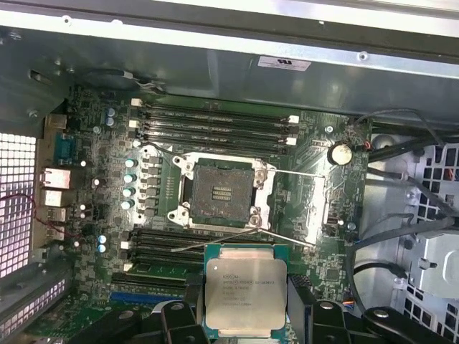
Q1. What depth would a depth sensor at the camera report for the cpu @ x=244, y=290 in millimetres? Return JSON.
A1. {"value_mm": 146}

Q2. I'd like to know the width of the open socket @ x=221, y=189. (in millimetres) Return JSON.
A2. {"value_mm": 87}

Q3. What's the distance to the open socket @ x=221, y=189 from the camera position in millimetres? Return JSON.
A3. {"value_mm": 283}

